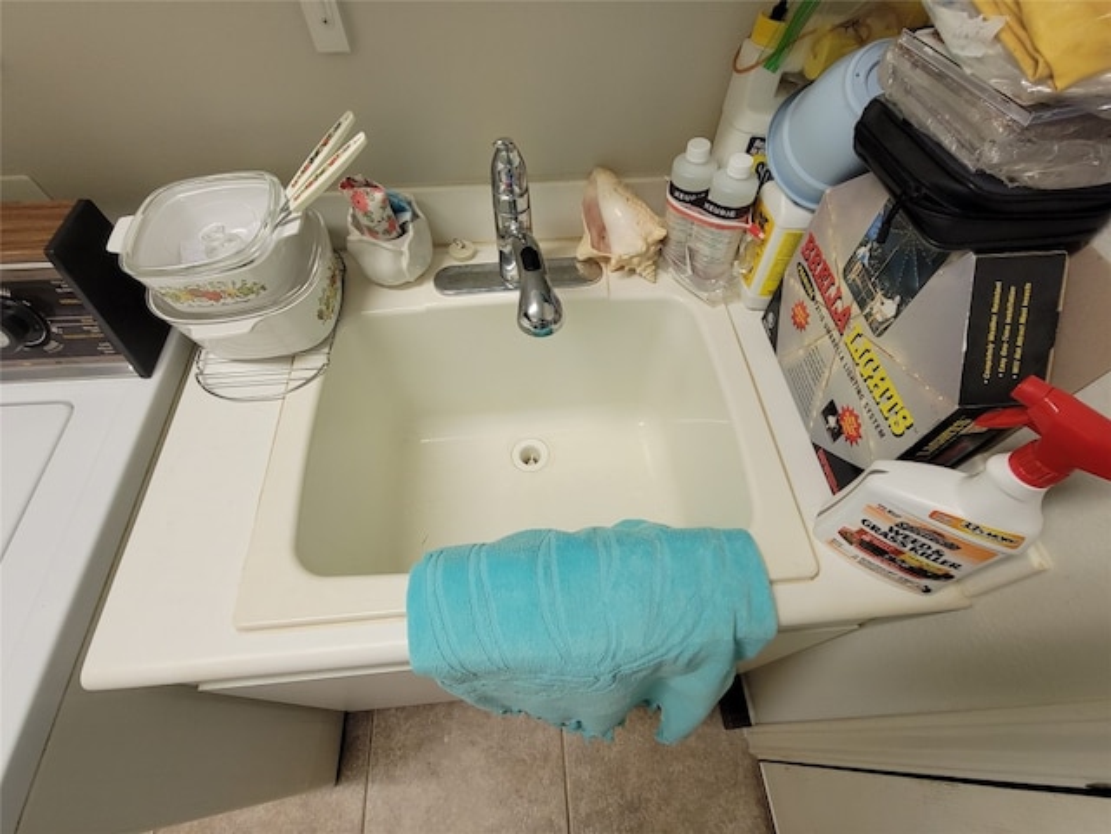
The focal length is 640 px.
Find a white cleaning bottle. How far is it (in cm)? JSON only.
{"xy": [723, 223], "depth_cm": 83.8}
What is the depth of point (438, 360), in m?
1.036
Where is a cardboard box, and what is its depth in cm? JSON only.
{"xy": [907, 334], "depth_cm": 62.2}
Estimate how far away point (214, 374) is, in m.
0.852
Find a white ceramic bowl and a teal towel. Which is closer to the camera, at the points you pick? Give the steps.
White ceramic bowl: pixel (275, 318), depth ≈ 78.6 cm
Teal towel: pixel (594, 622), depth ≈ 66.2 cm
Comparison: 66.2 < 78.6
Closer: teal towel
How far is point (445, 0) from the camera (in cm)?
73.9
